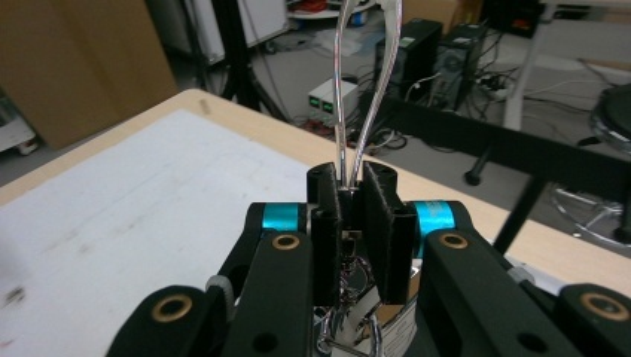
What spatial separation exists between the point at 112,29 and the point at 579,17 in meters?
2.079

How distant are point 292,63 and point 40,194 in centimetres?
183.3

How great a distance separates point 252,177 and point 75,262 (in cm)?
22.7

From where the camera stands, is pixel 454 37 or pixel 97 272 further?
pixel 454 37

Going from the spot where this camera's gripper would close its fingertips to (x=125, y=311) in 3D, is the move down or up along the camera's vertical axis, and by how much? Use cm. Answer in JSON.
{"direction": "down", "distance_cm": 12.4}

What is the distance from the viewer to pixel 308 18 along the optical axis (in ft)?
7.858

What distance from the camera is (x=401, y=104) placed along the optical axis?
0.213 m

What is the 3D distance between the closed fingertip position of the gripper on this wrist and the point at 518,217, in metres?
0.173

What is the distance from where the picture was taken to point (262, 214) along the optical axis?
8.8cm

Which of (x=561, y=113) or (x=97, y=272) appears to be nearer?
(x=97, y=272)

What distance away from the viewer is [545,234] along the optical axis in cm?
37.0

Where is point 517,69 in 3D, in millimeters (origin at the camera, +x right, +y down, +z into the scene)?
(1134, -614, 1794)

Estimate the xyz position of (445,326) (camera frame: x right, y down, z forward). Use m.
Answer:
(0.025, 0.029, 0.062)

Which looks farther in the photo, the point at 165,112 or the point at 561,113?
the point at 561,113

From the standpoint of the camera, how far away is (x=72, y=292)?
13.40 inches

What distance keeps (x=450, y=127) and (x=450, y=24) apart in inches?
85.94

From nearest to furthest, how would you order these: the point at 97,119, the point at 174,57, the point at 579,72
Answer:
the point at 97,119, the point at 579,72, the point at 174,57

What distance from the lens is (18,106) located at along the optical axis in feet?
4.641

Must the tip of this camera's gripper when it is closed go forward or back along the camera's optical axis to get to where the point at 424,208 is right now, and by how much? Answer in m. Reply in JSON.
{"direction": "back", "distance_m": 0.027}

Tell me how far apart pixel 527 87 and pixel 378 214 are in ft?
6.767

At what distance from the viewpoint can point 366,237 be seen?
0.099m

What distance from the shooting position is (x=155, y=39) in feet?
5.524

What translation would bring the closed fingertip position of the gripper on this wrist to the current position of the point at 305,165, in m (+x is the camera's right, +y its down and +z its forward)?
(-0.021, -0.027, 0.347)

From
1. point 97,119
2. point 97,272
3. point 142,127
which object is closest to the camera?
point 97,272

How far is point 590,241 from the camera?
98.1 centimetres

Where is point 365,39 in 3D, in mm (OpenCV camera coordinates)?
(362, -995, 2296)

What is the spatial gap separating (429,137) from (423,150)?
125.9cm
